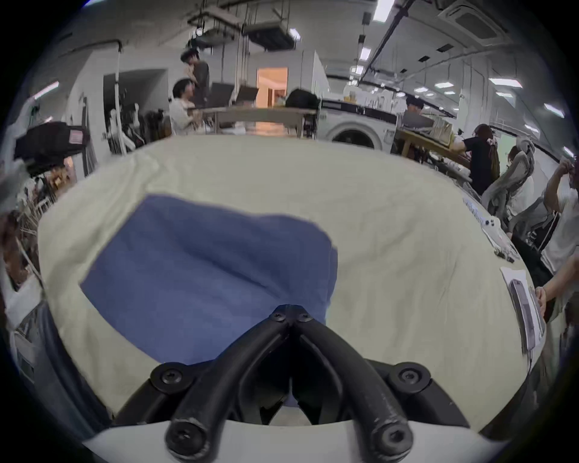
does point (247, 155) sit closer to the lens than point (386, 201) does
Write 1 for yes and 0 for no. 0
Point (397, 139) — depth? 103 cm.
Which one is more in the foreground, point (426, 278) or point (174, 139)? Point (426, 278).
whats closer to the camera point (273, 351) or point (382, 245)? Point (273, 351).
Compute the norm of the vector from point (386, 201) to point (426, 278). 17 cm.
